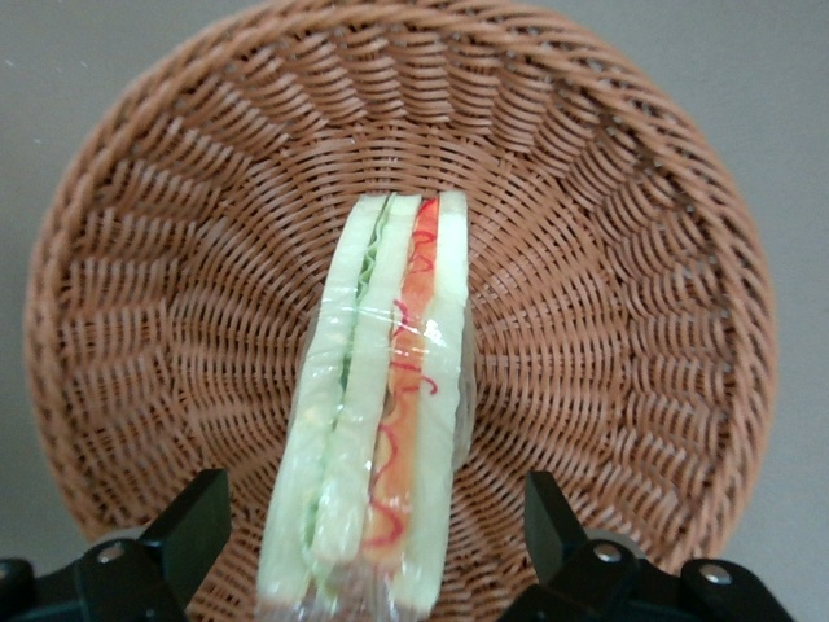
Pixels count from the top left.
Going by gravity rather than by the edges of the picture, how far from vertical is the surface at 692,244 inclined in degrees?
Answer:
28 deg.
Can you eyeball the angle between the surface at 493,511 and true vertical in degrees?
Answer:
87 deg.
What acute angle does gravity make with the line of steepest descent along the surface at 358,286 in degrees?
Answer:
46 deg.
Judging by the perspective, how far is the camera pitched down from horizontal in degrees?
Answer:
81 deg.
